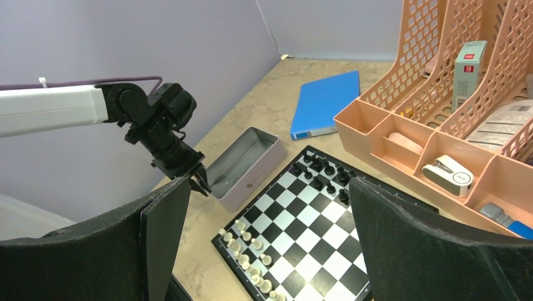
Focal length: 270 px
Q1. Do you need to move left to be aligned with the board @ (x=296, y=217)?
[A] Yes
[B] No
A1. [B] No

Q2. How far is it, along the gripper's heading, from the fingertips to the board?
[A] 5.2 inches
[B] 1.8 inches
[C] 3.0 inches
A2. [A] 5.2 inches

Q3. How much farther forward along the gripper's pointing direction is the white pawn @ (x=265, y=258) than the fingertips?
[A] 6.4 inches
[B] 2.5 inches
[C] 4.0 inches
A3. [B] 2.5 inches

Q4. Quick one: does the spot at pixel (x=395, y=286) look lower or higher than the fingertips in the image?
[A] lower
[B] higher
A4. [A] lower

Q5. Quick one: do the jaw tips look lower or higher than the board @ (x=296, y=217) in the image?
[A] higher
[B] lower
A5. [A] higher

